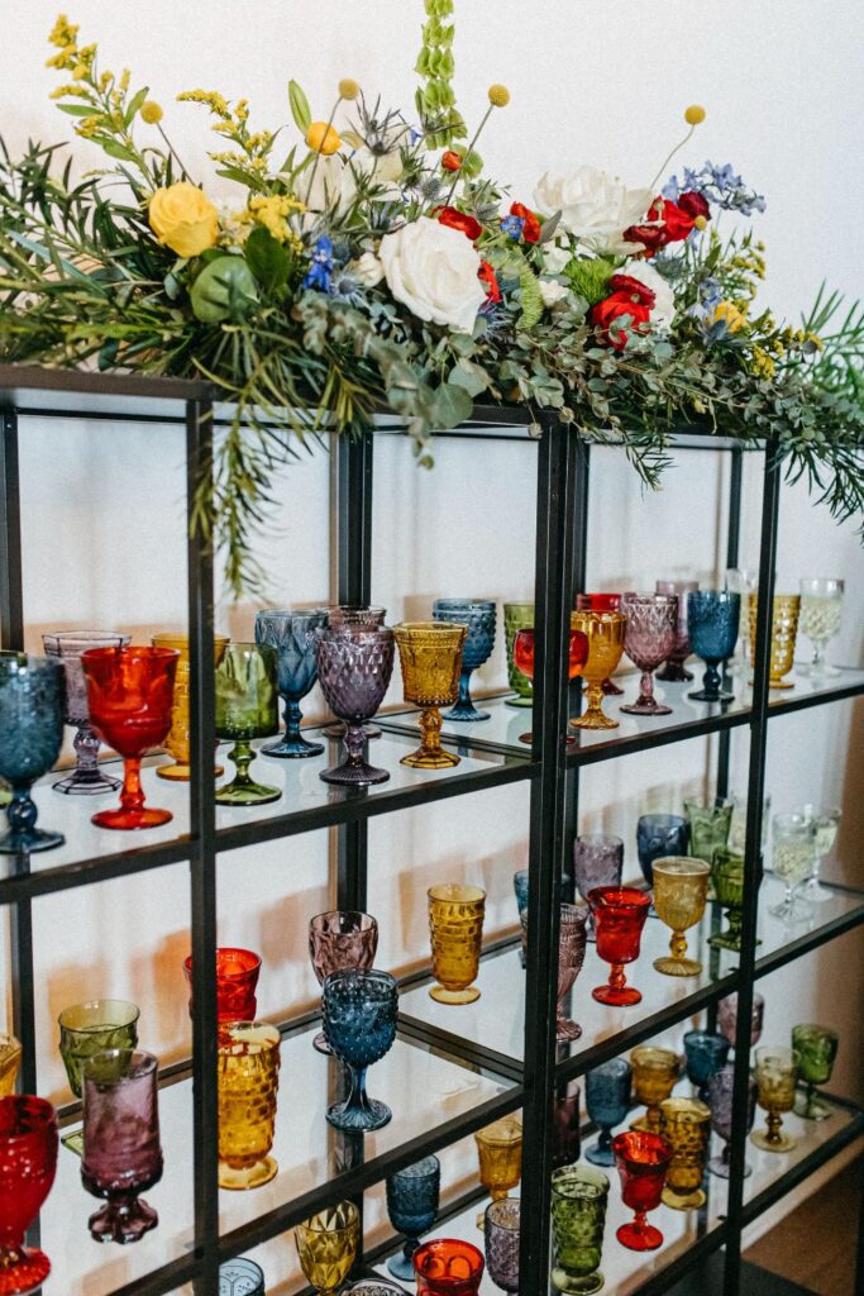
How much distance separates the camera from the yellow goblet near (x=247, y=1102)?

Approx. 5.6 ft.

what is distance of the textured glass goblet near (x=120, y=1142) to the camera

Approx. 5.1 ft.

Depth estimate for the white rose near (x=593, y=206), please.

Approx. 6.1 ft.

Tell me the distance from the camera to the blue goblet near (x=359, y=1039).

Approx. 5.8 ft.

